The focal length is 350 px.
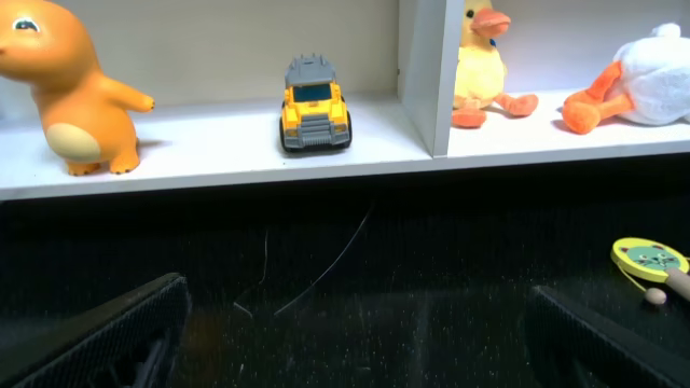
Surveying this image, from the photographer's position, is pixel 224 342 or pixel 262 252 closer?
pixel 224 342

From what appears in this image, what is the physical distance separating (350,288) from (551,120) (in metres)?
0.262

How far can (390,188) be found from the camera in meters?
0.441

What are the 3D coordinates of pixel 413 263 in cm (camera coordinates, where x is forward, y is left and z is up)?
(32.7, -7.1, -6.4)

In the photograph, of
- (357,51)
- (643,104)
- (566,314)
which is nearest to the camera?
(566,314)

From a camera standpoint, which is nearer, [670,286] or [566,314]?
[566,314]

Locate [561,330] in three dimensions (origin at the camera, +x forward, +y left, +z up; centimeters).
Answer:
(8.0, -5.1, -3.1)

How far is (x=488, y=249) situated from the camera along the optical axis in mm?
336

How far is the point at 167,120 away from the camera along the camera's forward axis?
1.365ft

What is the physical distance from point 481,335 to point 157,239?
33.2cm

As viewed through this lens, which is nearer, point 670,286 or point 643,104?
point 670,286

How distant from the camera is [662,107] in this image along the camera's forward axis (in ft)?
0.976

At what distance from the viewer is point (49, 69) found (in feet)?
0.853

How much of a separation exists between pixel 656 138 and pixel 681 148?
0.064ft

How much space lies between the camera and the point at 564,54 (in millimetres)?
404

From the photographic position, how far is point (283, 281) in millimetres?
318

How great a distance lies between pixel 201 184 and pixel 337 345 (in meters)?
0.176

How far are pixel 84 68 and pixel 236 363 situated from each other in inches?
10.21

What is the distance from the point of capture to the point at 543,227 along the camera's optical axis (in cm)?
35.7

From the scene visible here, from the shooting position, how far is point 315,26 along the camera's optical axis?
0.414 m

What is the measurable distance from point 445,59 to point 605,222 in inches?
10.06

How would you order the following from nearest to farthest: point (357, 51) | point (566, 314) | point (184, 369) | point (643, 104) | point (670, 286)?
point (566, 314) < point (184, 369) < point (670, 286) < point (643, 104) < point (357, 51)

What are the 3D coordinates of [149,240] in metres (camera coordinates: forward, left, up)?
(0.380, 0.206, -0.050)
